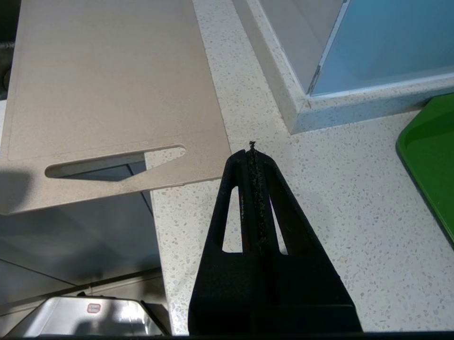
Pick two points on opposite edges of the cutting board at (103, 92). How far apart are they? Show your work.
Real size ≈ 25.9 cm
Edges: (7, 109), (211, 74)
Size in pixels = √((211 - 7)² + (109 - 74)²) = 207 px
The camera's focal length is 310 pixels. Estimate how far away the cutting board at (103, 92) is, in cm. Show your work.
Depth = focal length · real size / size in pixels = 310 · 25.9 / 207 = 38.8 cm
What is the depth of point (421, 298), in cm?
28.8
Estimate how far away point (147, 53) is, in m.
0.42
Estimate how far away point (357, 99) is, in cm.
34.8
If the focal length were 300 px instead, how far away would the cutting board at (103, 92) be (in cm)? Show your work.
Depth = focal length · real size / size in pixels = 300 · 25.9 / 207 = 37.5 cm
